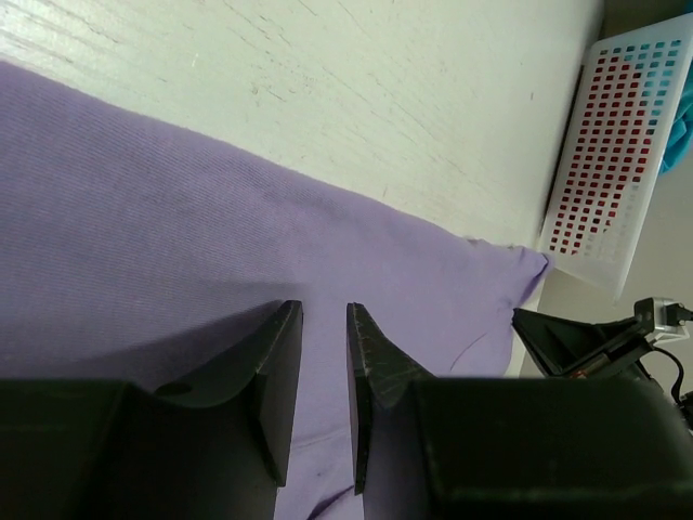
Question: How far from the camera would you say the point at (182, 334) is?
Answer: approx. 115 mm

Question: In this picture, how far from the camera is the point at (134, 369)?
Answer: approx. 106 mm

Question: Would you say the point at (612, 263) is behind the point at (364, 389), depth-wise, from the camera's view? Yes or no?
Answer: yes

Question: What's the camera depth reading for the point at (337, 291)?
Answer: approx. 172 mm

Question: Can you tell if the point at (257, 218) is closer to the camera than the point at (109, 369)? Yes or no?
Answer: no

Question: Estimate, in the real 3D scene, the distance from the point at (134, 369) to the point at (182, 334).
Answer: approx. 15 mm

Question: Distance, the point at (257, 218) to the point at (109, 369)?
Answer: approx. 56 mm

